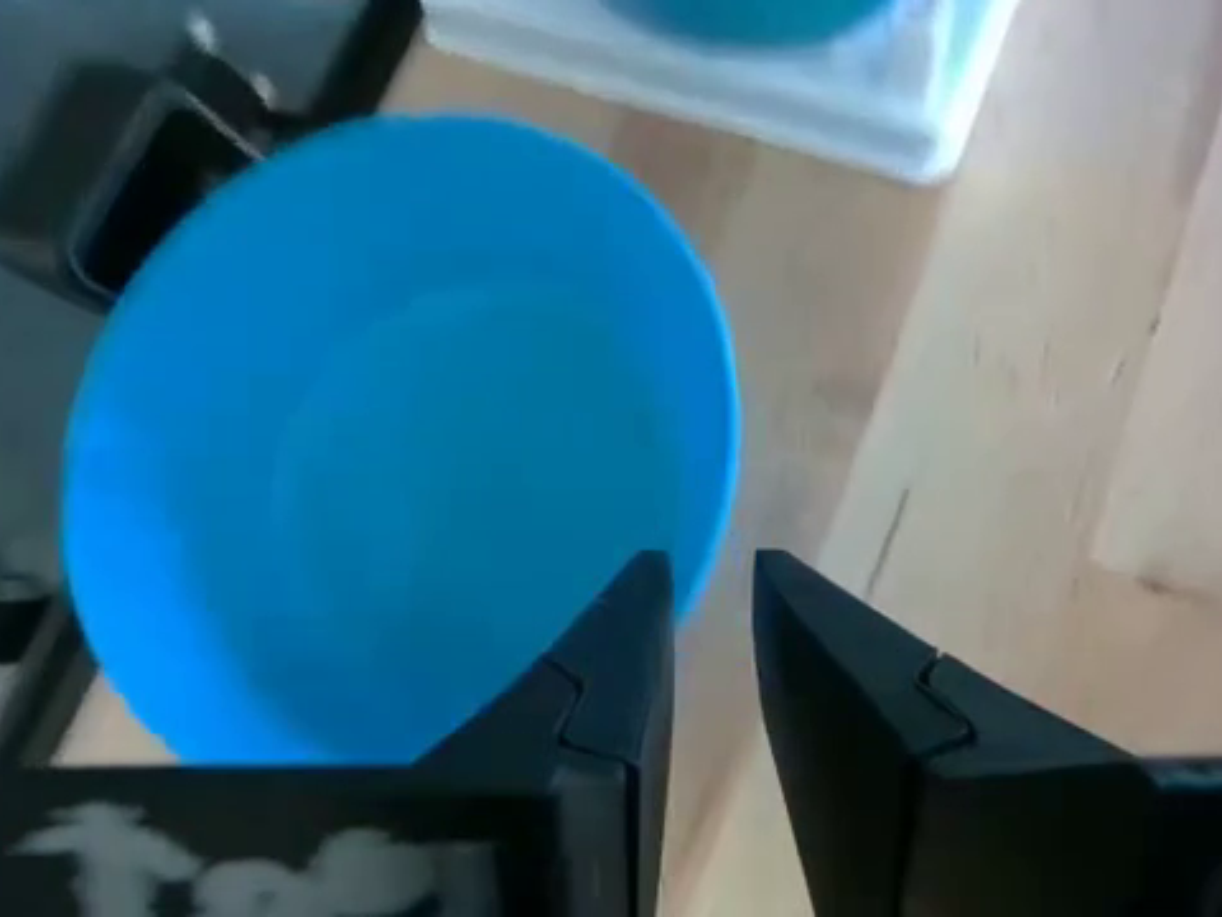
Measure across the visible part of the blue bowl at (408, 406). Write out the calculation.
Real size: about 11.6 cm
Edge pixels: (76, 602), (702, 265)
Apparent size = sqrt((702 - 76)^2 + (602 - 265)^2) = 711 px
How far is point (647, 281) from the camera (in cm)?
14.7
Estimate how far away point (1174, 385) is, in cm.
15.9
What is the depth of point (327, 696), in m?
0.16
